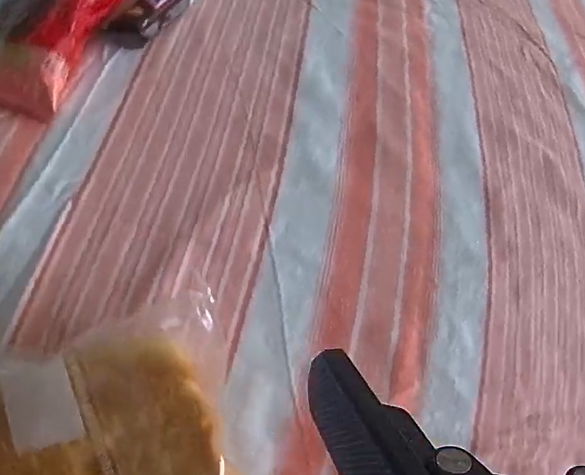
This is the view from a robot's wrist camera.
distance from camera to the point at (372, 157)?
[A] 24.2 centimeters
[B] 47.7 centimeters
[A] 24.2 centimeters
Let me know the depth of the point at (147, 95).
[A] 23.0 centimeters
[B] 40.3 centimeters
[A] 23.0 centimeters
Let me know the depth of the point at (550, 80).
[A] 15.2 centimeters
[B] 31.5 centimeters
[B] 31.5 centimeters
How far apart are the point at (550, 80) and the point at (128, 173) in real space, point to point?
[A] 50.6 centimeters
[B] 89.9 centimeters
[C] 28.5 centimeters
[C] 28.5 centimeters
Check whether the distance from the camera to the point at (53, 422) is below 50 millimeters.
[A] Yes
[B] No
[B] No
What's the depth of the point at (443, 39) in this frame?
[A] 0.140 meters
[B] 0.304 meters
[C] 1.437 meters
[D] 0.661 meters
[B] 0.304 meters
